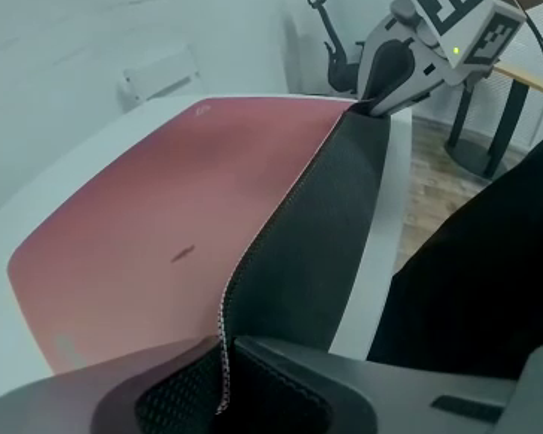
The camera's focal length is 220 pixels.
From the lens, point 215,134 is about 288 millimeters away.
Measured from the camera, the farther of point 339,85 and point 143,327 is point 339,85.
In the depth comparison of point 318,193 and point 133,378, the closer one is point 133,378.
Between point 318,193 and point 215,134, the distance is 186 millimeters.
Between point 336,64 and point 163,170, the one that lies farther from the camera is point 336,64.
